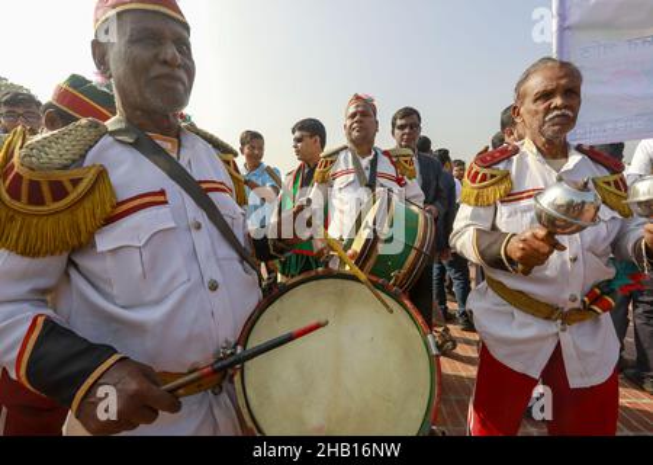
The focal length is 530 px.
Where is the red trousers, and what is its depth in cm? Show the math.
Pixel: (517, 394)
Endpoints: (475, 394), (617, 407)
Apparent span = sqrt((617 - 475)**2 + (407 - 394)**2) = 143 px
Actual span ~ 46.2 cm
Depth = focal length * actual span / apparent span = 530 * 46.2 / 143 = 171.2 cm
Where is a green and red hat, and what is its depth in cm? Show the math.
Pixel: (84, 99)
Endpoints: (55, 89), (115, 109)
Apparent span = sqrt((115 - 55)**2 + (109 - 89)**2) = 63 px
Actual span ~ 25.6 cm
Depth = focal length * actual span / apparent span = 530 * 25.6 / 63 = 215.4 cm
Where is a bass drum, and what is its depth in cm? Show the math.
Pixel: (338, 364)
Endpoints: (240, 368), (438, 368)
Apparent span = 438 - 240 = 198 px
Actual span ~ 48.1 cm
Depth = focal length * actual span / apparent span = 530 * 48.1 / 198 = 128.8 cm
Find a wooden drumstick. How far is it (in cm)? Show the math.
Pixel: (241, 358)
Endpoints: (164, 390), (327, 321)
Apparent span = sqrt((327 - 164)**2 + (390 - 321)**2) = 177 px
Actual span ~ 38.7 cm
Depth = focal length * actual span / apparent span = 530 * 38.7 / 177 = 115.9 cm
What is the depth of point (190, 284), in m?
1.239
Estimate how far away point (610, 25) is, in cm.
187.6
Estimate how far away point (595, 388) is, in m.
1.667
